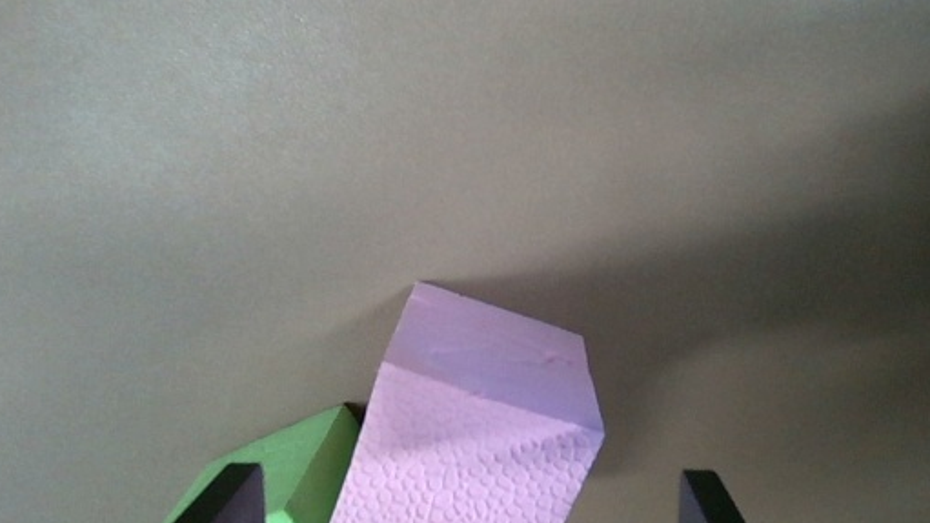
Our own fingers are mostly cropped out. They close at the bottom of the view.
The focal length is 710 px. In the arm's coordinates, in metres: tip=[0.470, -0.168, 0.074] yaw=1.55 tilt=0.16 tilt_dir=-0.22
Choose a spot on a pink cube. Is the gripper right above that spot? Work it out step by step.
Pink cube: pixel (465, 463)
Going straight down, the gripper lands at: (479, 465)
Gap right in the picture ≈ -0.003 m
Gap up in the picture ≈ 0.000 m
Picture right, in the arm's axes = (cos(yaw), sin(yaw)) = (cos(1.55), sin(1.55)) = (0.021, 1.000)
Picture up, in the arm's axes = (-sin(yaw), cos(yaw)) = (-1.000, 0.021)
Move = gap right * picture right + gap up * picture up = -0.003 * (0.021, 1.000) + 0.000 * (-1.000, 0.021) = (0.000, -0.003) m
Target = tip + move = (0.470, -0.168) + (0.000, -0.003) = (0.470, -0.171) m
Length of the move = sqrt(0.000^2 + (-0.003)^2) = 0.003 m
Lined up (within 0.02 m)? 0.003 < 0.02, so yes
